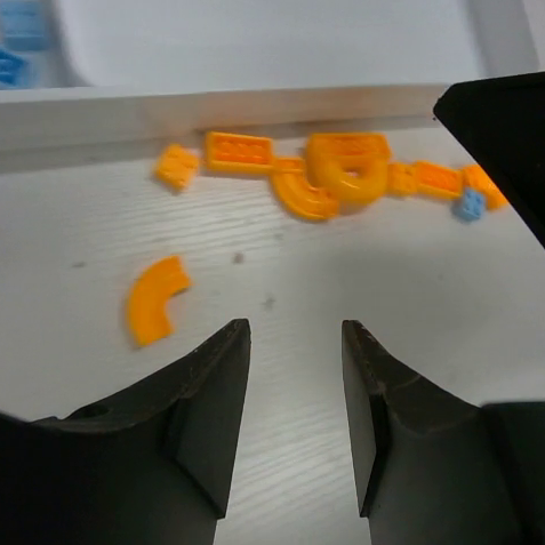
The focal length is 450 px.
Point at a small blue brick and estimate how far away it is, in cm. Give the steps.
Location: (23, 29)
Edges: (0, 29), (45, 20)
Size in the image = √((45 - 0)² + (29 - 20)²) = 46 px
True size ≈ 1.9 cm
Distance = focal length × true size / size in the image = 450 × 1.9 / 46 = 18.6 cm
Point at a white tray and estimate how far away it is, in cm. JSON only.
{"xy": [173, 45], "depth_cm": 21.6}
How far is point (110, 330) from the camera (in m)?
0.194
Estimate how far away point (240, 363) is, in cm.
12.9
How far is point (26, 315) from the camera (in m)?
0.182
